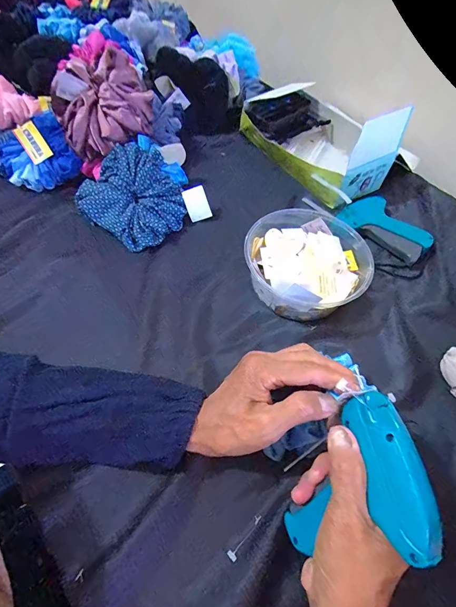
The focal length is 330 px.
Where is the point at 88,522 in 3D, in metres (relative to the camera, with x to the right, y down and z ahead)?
(-0.115, 0.180, 0.266)

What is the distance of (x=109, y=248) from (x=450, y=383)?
42.9 centimetres

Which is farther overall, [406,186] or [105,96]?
[406,186]

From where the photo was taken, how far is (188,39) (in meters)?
0.733

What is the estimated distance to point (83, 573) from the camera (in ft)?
0.815

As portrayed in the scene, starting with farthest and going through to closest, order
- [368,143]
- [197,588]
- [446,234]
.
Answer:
1. [446,234]
2. [368,143]
3. [197,588]

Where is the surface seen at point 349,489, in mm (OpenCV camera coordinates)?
(79, 121, 214)

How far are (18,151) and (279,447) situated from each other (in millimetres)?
525

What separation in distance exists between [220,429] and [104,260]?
28.2 cm

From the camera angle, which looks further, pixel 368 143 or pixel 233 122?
pixel 233 122

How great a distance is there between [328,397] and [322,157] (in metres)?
0.442

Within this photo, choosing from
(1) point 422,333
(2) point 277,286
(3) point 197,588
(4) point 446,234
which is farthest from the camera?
(4) point 446,234

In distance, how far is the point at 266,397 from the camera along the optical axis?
25.2 cm

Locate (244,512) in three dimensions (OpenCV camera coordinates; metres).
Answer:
(0.013, 0.176, 0.275)

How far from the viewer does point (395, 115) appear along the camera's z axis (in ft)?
1.441

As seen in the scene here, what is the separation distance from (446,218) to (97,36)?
62.8cm

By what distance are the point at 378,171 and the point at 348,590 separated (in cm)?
50.6

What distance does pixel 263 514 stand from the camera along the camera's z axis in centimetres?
27.4

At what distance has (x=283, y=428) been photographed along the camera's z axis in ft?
0.764

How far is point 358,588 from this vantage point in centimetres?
19.8

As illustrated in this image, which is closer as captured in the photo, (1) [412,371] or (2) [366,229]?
(1) [412,371]

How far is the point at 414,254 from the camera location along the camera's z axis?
0.445 metres

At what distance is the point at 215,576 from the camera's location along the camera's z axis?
0.822 feet
